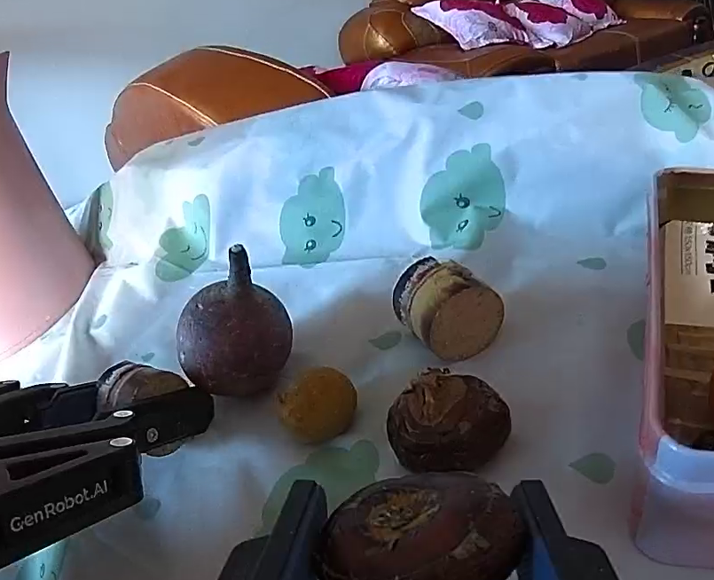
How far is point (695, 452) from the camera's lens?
9.4 centimetres

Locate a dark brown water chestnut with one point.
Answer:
[421,547]

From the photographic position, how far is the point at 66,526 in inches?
4.48

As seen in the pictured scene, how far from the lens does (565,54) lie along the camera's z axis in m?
2.08

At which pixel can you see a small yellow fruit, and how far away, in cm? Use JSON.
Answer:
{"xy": [317, 403], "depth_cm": 18.7}

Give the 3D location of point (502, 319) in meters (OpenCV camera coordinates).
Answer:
(0.056, 0.011, 0.205)

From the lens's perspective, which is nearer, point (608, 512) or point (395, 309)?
point (608, 512)

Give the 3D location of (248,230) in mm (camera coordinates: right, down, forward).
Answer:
(-67, -38, 334)

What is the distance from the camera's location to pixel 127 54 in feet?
6.58

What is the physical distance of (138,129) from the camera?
1.46m

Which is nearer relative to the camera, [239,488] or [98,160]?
[239,488]

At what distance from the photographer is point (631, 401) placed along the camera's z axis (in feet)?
0.54

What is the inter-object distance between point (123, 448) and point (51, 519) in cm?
3.1

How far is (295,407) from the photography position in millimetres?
188

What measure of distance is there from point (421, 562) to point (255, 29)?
8.469 ft

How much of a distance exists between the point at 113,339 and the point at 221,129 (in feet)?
0.58

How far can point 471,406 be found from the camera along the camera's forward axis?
0.16 meters

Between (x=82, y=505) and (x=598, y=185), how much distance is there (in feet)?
0.82

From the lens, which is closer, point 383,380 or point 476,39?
point 383,380
